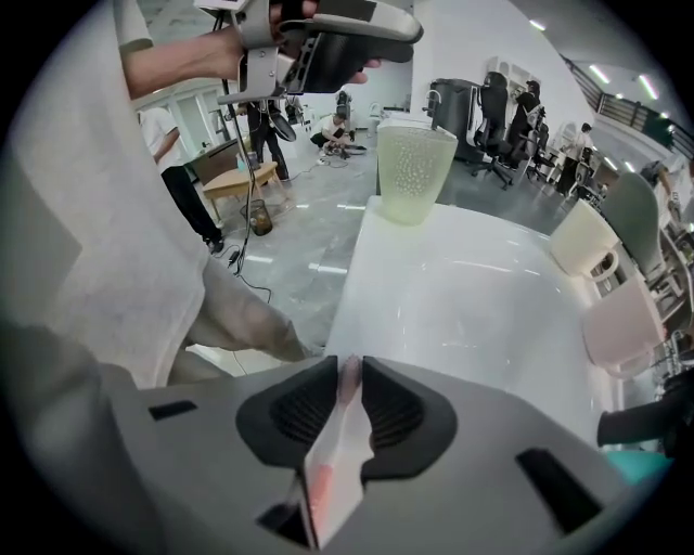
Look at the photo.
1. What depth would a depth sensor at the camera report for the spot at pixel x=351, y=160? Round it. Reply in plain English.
The camera is 250 cm from the spot at pixel x=351, y=160.
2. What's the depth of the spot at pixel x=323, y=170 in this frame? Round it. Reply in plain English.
The depth is 227 cm.
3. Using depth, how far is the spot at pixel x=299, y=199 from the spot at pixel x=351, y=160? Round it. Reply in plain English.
146 cm
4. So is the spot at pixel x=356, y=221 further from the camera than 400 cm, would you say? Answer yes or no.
No
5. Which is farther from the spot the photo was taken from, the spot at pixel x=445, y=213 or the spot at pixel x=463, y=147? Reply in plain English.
The spot at pixel x=463, y=147 lies farther out.
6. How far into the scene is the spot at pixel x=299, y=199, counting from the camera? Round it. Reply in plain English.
Close to 179 cm.
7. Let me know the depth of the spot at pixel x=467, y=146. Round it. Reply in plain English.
About 152 cm.
